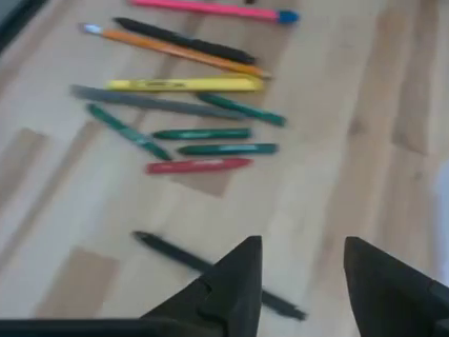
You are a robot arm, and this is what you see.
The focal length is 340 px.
Question: Putting the green pen at x=129, y=134 into the spot the dark pen at x=274, y=302 currently occupies means moving it which way in the image, right or left?
Answer: right

Question: If each object's y is its pixel distance from the top edge of the image, which is farther from zero, the green pen at x=129, y=134 or the dark pen at x=274, y=302?
Answer: the dark pen

Question: Suppose the frame gets spun around a half turn. Would the green pen at x=129, y=134 then be to the left or right of the dark pen at x=274, y=302?
Answer: right

